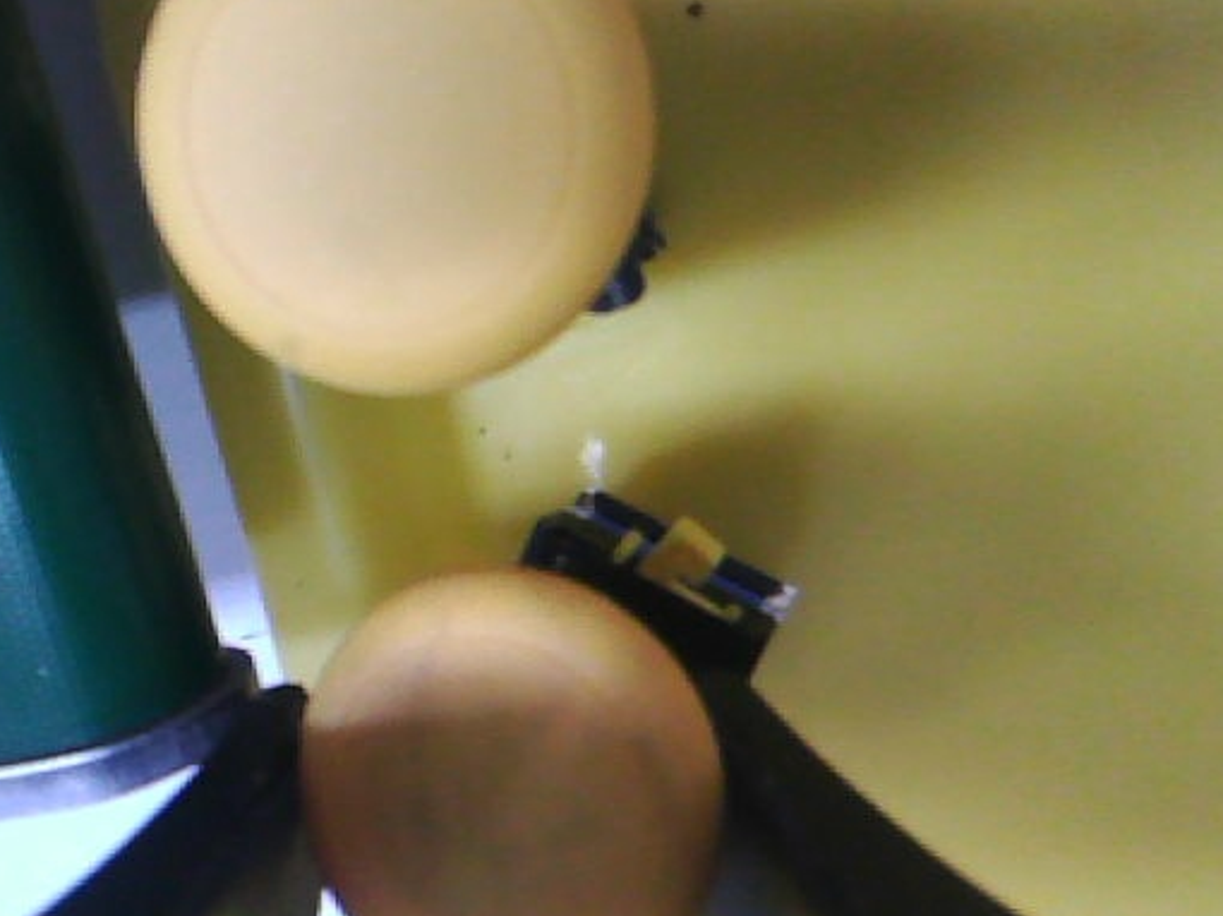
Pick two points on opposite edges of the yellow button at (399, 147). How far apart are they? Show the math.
True span ≈ 3.9 cm
Endpoints: (140, 147), (651, 147)
Apparent span = 651 - 140 = 511 px
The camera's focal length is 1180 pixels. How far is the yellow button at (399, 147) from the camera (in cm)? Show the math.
Distance from the camera = focal length · true span / apparent span = 1180 · 3.9 / 511 = 9.0 cm
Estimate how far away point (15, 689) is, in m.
0.111
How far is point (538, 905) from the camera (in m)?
0.094
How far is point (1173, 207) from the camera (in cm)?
14.9
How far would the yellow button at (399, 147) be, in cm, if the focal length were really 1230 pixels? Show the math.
Distance from the camera = focal length · true span / apparent span = 1230 · 3.9 / 511 = 9.4 cm
